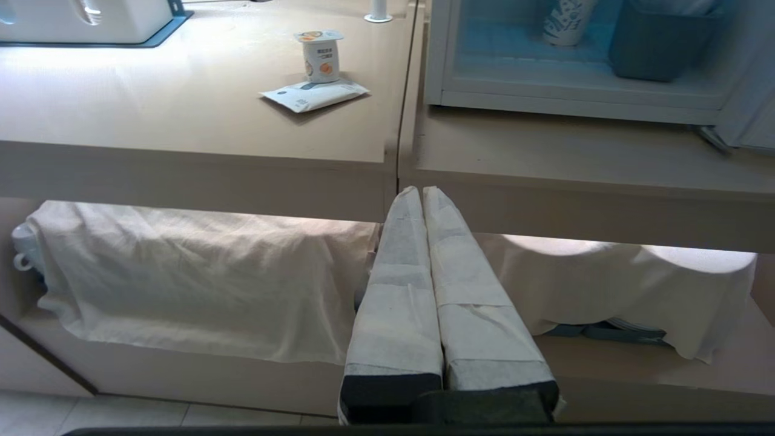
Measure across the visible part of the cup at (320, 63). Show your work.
True size ≈ 6.7 cm
Endpoints: (318, 31), (322, 82)
Size in the image = √((322 - 318)² + (82 - 31)²) = 51 px
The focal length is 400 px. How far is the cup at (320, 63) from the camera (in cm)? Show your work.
Distance from the camera = focal length · true size / size in the image = 400 · 6.7 / 51 = 52.5 cm
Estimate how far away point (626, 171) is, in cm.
44.0
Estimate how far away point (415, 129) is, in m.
0.474
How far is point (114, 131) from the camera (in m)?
0.486
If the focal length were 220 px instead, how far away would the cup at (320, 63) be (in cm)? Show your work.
Distance from the camera = focal length · true size / size in the image = 220 · 6.7 / 51 = 28.9 cm
